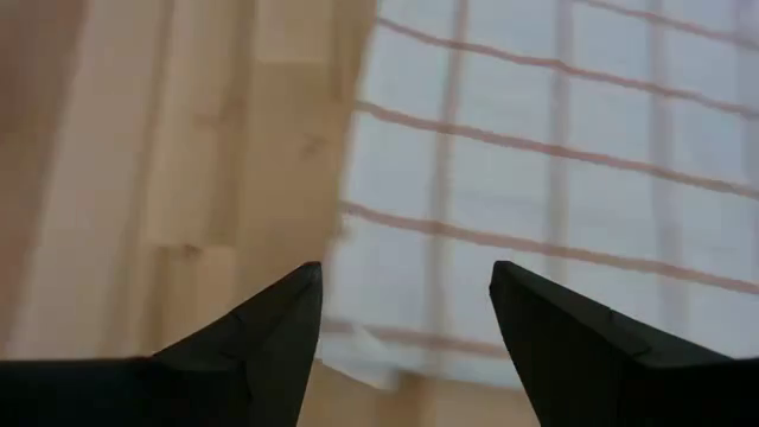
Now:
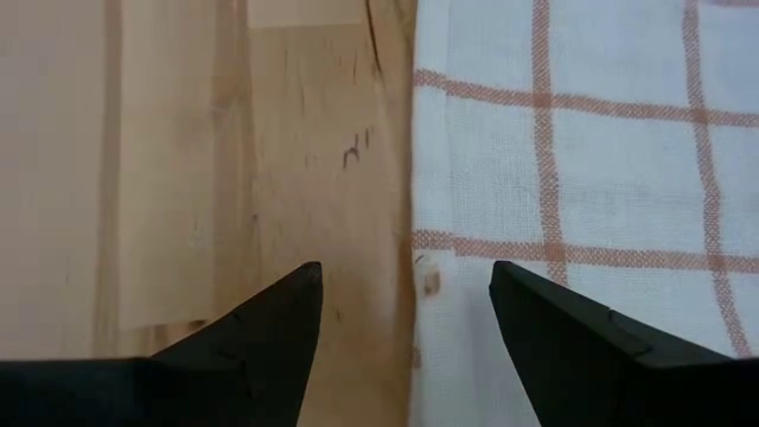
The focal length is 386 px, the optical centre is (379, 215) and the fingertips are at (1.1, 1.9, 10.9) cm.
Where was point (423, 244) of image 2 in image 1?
[346, 211]
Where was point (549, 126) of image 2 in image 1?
[449, 146]
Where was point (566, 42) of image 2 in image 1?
[470, 90]
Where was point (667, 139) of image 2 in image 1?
[528, 163]
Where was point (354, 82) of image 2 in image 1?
[317, 101]
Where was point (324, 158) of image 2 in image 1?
[291, 149]
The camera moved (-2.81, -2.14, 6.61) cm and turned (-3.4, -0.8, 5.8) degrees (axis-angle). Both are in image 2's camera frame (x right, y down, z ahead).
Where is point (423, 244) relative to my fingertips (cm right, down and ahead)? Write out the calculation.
Same point in image 1: (346, 211)
Lens distortion: small
Without the rotation = (346, 211) rotated by (3.4, 0.8, -5.8) degrees = (350, 191)
Parallax in x = 350 - 423 = -73 px
Pixels from centre = 350 - 379 = -29 px
Depth = (focal length × move right - pixels from centre × move ahead) / parallax = (386 × (-2.81) - (-29) × 6.61) / (-73) = (-1084.66 - (-191.69)) / (-73) = -892.97 / (-73) = 12.2 cm
Right of the camera = (x - centre x) × depth / focal length = (423 - 379) × 12.2 / 386 = 1.4 cm
Down from the camera = (y - centre y) × depth / focal length = (244 - 215) × 12.2 / 386 = 0.9 cm
Offset = (right, down, depth) - fingertips = (1.4, 0.9, 12.2) - (1.1, 1.9, 10.9) = (0.3, -1.0, 1.3) cm
Would closing now pinch that exact spot? no
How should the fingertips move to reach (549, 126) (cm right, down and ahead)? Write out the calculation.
Same point in image 1: (449, 146)
Lens distortion: small
Without the rotation = (449, 146) rotated by (3.4, 0.8, -5.8) degrees = (447, 115)
Parallax in x = 447 - 549 = -102 px
Pixels from centre = 447 - 379 = 68 px
Depth = (focal length × move right - pixels from centre × move ahead) / parallax = (386 × (-2.81) - 68 × 6.61) / (-102) = (-1084.66 - 449.48) / (-102) = -1534.14 / (-102) = 15.0 cm
Right of the camera = (x - centre x) × depth / focal length = (549 - 379) × 15.0 / 386 = 6.6 cm
Down from the camera = (y - centre y) × depth / focal length = (126 - 215) × 15.0 / 386 = -3.5 cm
Offset = (right, down, depth) - fingertips = (6.6, -3.5, 15.0) - (1.1, 1.9, 10.9) = (5.5, -5.4, 4.1) cm
Would closing now pinch that exact spot? no
